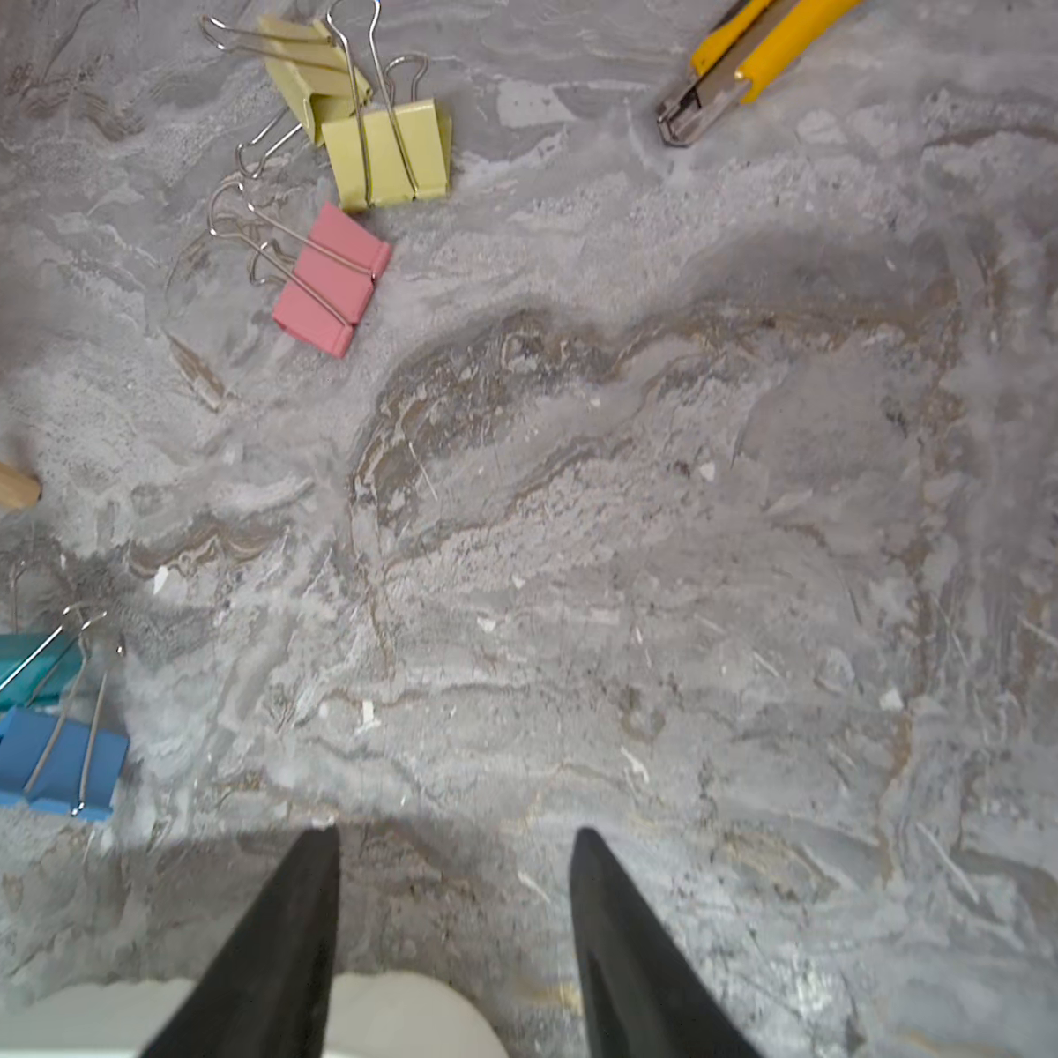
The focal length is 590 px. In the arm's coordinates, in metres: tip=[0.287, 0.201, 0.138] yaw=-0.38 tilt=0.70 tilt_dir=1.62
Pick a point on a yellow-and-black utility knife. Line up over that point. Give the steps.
Yellow-and-black utility knife: at (726, 82)
Going straight down, the gripper lands at: (573, 733)
Gap right in the image ≈ 0.062 m
Gap up in the image ≈ 0.213 m
Image right, in the arm's axes = (cos(yaw), sin(yaw)) = (cos(-0.38), sin(-0.38)) = (0.929, -0.371)
Image up, in the arm's axes = (-sin(yaw), cos(yaw)) = (0.371, 0.929)
Move = gap right × image right + gap up × image up = 0.062 × (0.929, -0.371) + 0.213 × (0.371, 0.929) = (0.137, 0.175) m
Goal = tip + move = (0.287, 0.201) + (0.137, 0.175) = (0.424, 0.376) m
Distance to move = √(0.137² + 0.175²) = 0.222 m
Lined up before moving (within 0.02 m)? 0.222 ≥ 0.02, so no
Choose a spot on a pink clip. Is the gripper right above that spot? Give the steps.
Pink clip: at (343, 284)
Going straight down, the gripper lands at: (573, 733)
Gap right in the image ≈ -0.089 m
Gap up in the image ≈ 0.167 m
Image right, in the arm's axes = (cos(yaw), sin(yaw)) = (cos(-0.38), sin(-0.38)) = (0.929, -0.371)
Image up, in the arm's axes = (-sin(yaw), cos(yaw)) = (0.371, 0.929)
Move = gap right × image right + gap up × image up = -0.089 × (0.929, -0.371) + 0.167 × (0.371, 0.929) = (-0.021, 0.188) m
Goal = tip + move = (0.287, 0.201) + (-0.021, 0.188) = (0.266, 0.389) m
Distance to move = √((-0.021)² + 0.188²) = 0.189 m
Lined up (within 0.02 m)? 0.189 ≥ 0.02, so no
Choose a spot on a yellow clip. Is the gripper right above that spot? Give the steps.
Yellow clip: at (426, 126)
Going straight down, the gripper lands at: (573, 733)
Gap right in the image ≈ -0.050 m
Gap up in the image ≈ 0.221 m
Image right, in the arm's axes = (cos(yaw), sin(yaw)) = (cos(-0.38), sin(-0.38)) = (0.929, -0.371)
Image up, in the arm's axes = (-sin(yaw), cos(yaw)) = (0.371, 0.929)
Move = gap right × image right + gap up × image up = -0.050 × (0.929, -0.371) + 0.221 × (0.371, 0.929) = (0.036, 0.224) m
Goal = tip + move = (0.287, 0.201) + (0.036, 0.224) = (0.323, 0.425) m
Distance to move = √(0.036² + 0.224²) = 0.227 m
Lined up (within 0.02 m)? 0.227 ≥ 0.02, so no
